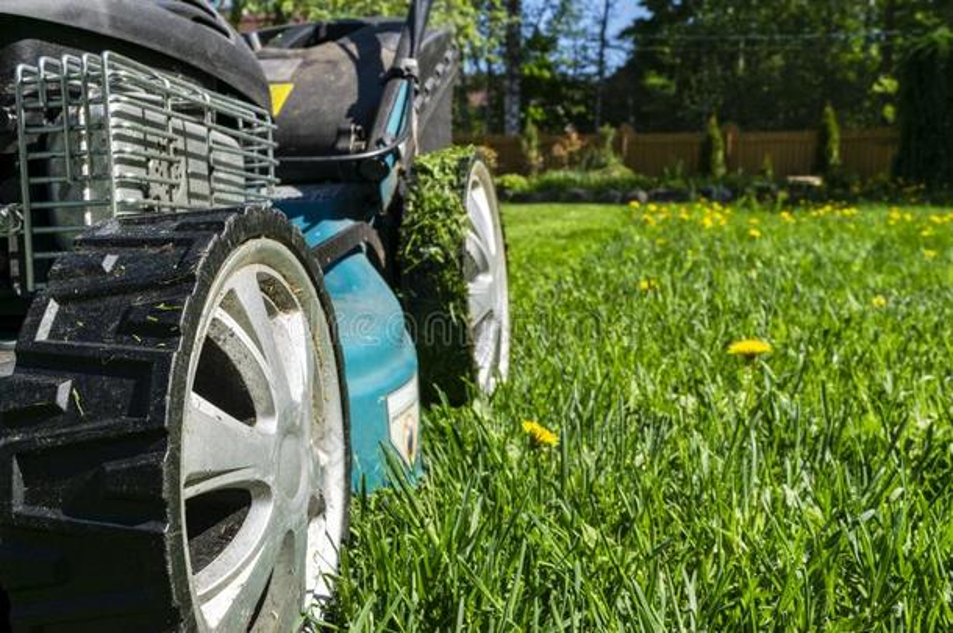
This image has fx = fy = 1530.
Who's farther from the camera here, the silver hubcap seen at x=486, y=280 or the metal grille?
the silver hubcap

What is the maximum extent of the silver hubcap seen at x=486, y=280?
0.200 m

